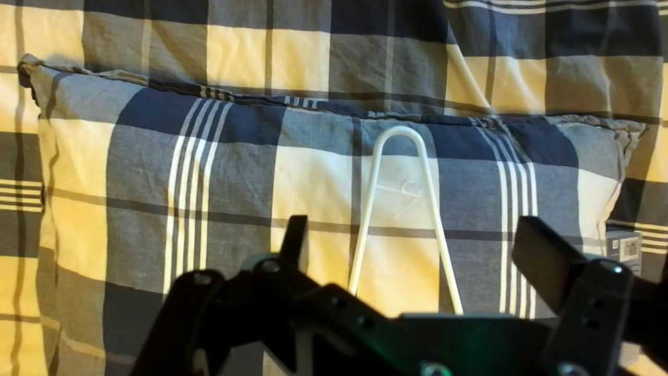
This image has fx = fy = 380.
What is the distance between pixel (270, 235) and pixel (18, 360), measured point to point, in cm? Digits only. 41.6
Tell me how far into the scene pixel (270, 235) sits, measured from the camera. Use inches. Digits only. 13.7
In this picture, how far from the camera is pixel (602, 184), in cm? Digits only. 41.4
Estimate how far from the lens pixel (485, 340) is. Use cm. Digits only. 8.7
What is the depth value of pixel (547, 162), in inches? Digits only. 15.2
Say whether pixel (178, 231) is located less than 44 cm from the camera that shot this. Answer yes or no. Yes
